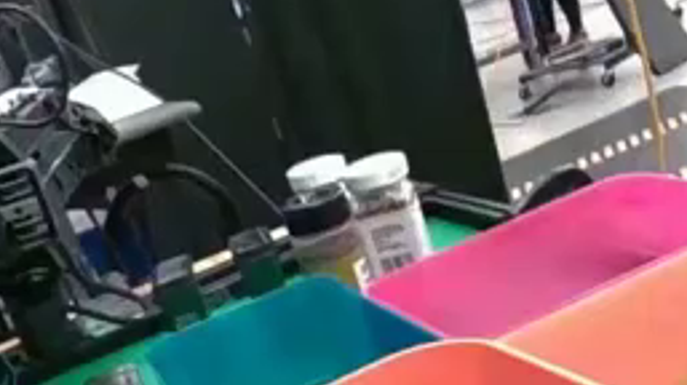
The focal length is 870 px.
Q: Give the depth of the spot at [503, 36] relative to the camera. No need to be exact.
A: approximately 522 cm
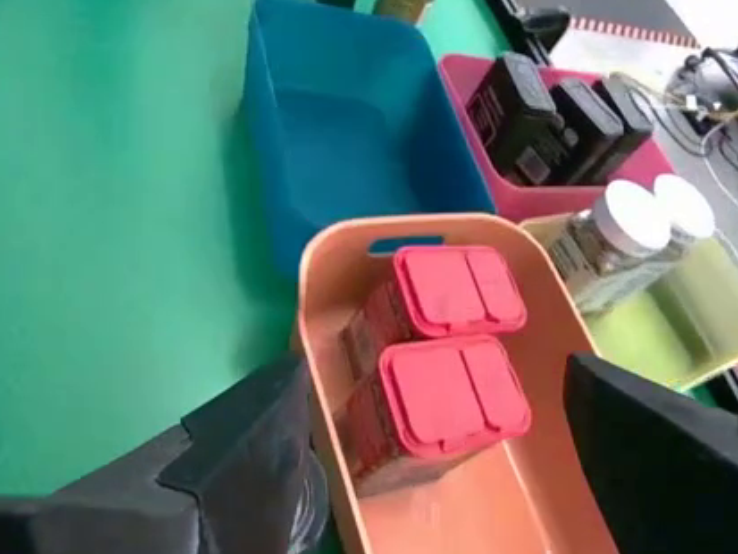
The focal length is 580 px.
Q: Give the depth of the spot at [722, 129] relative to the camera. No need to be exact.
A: approximately 280 cm
